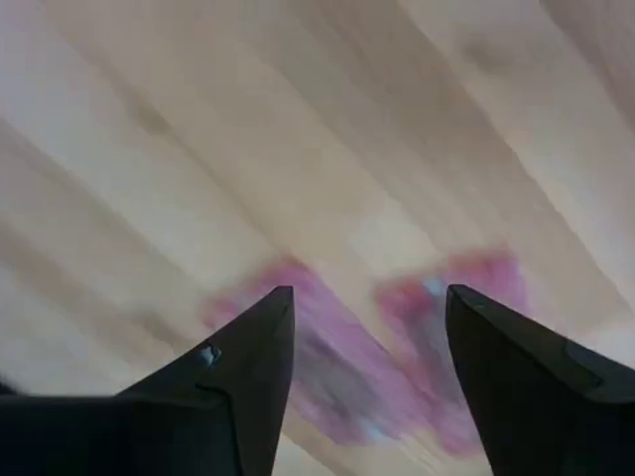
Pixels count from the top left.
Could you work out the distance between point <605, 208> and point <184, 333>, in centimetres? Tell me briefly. Somewhere around 19.3 centimetres.
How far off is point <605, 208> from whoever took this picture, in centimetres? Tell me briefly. Estimated at 15.1 centimetres.
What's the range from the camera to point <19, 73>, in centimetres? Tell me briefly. Roughly 16.7 centimetres.
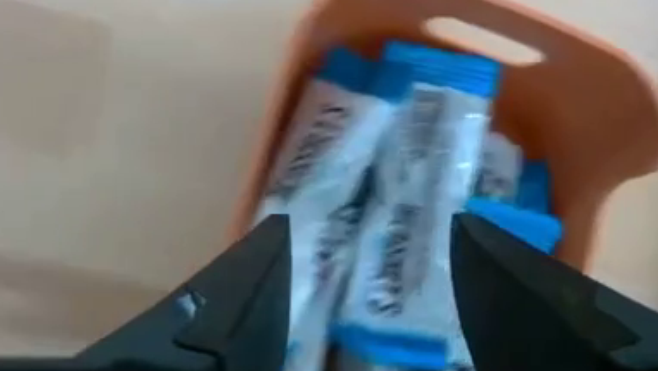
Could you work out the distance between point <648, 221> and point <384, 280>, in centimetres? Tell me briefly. Somewhere around 12.6 centimetres.
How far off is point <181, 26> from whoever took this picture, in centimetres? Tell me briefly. Estimated at 17.9 centimetres.
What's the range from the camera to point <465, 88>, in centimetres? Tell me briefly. Roughly 15.6 centimetres.
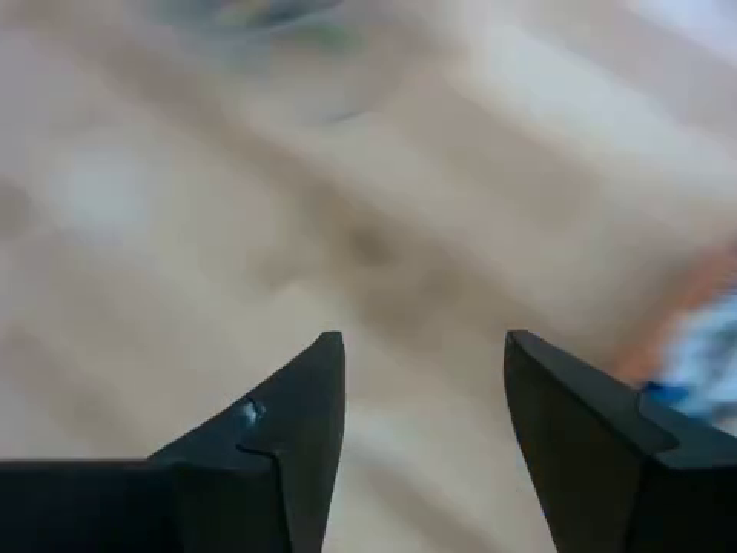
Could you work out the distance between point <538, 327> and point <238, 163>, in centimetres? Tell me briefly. Somewhere around 17.6 centimetres.
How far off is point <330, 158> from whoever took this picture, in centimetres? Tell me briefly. Estimated at 26.1 centimetres.
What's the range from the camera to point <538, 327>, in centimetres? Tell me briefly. Roughly 23.9 centimetres.
